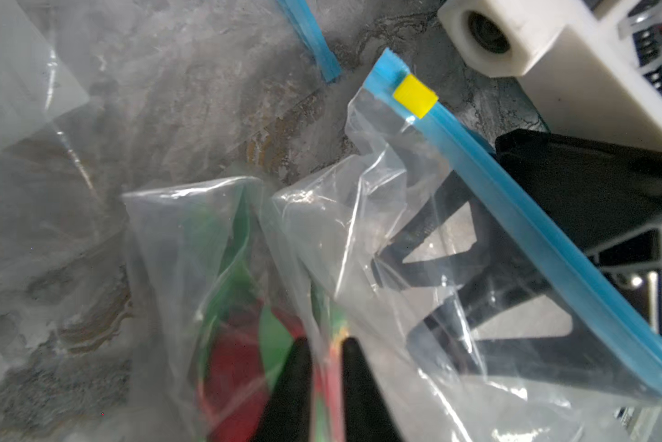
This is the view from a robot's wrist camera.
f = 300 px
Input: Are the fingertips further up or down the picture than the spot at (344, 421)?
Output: up
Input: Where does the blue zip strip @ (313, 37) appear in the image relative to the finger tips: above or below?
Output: above
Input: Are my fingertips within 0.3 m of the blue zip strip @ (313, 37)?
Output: yes
